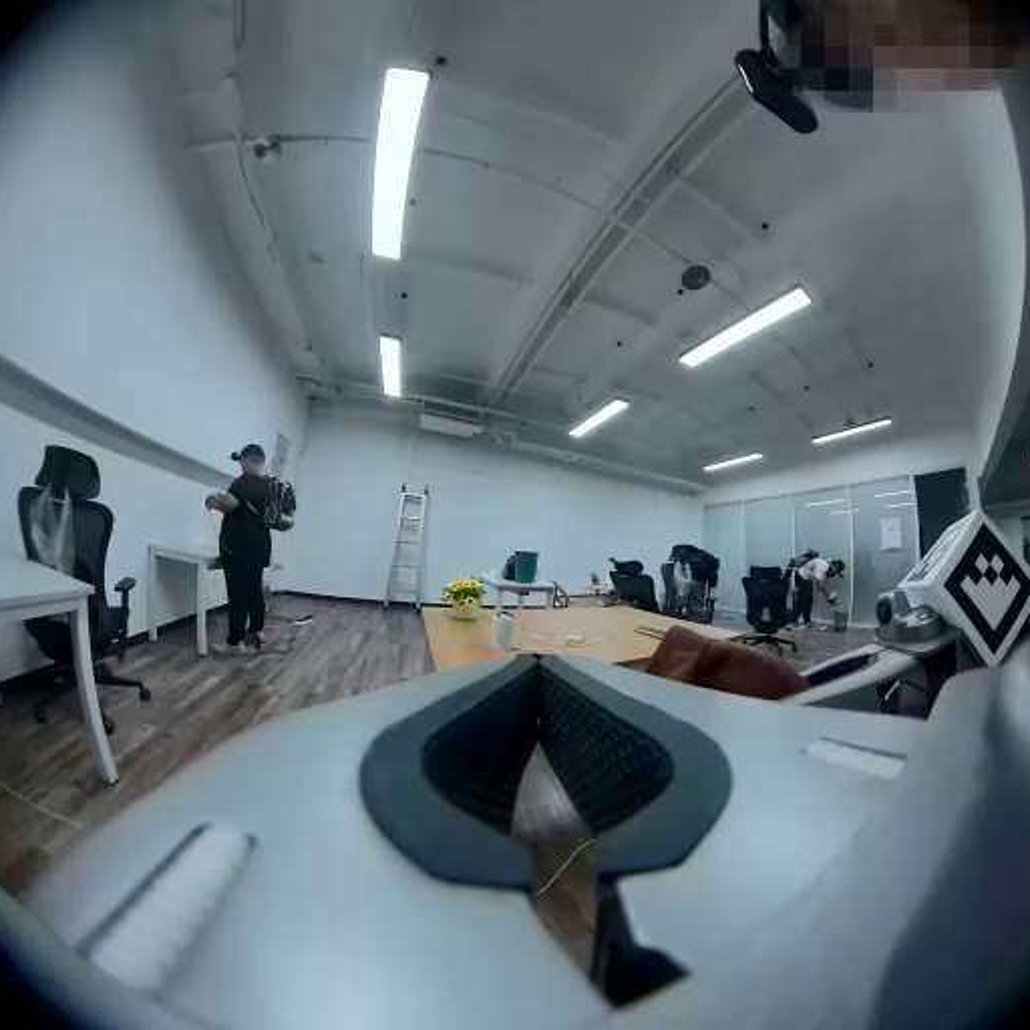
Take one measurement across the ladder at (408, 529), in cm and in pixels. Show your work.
True size: about 155.2 cm
Endpoints: (403, 593), (411, 493)
Size in the image = sqrt((411 - 403)^2 + (593 - 493)^2) = 100 px
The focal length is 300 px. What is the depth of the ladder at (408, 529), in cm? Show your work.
Depth = focal length * true size / size in the image = 300 * 155.2 / 100 = 465.6 cm
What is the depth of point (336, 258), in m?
1.922
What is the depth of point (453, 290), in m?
2.548
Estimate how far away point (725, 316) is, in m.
2.689
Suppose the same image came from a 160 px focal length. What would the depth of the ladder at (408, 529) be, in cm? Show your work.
Depth = focal length * true size / size in the image = 160 * 155.2 / 100 = 248.3 cm
